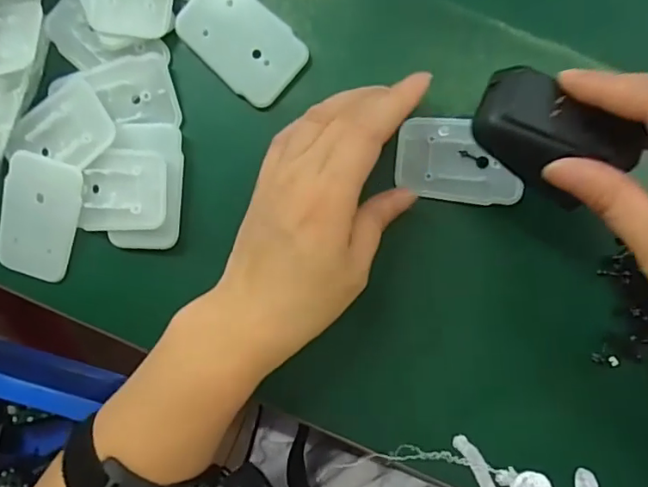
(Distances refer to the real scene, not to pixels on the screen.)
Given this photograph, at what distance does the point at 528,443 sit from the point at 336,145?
20.1cm

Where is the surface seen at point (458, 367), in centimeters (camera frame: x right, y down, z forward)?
(7.9, 7.3, 31.2)

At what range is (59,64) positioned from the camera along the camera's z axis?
0.302 meters

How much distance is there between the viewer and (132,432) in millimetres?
241

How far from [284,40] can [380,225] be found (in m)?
0.115

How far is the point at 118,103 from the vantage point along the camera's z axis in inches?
11.77

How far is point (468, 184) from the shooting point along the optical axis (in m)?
0.291

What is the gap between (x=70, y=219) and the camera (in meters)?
0.297

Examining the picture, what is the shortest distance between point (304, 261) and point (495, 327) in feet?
0.452

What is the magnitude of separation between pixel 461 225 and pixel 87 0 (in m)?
0.238

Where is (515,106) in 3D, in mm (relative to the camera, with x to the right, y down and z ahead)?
(82, -58, 227)

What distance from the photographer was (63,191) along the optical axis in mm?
294

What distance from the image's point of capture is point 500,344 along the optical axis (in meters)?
0.309

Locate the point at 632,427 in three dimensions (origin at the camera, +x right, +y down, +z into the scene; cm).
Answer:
(17.1, 10.2, 29.5)

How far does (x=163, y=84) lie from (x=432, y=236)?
0.570 ft

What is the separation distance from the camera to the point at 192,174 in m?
0.300

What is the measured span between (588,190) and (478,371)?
13.4cm

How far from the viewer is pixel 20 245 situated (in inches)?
11.88
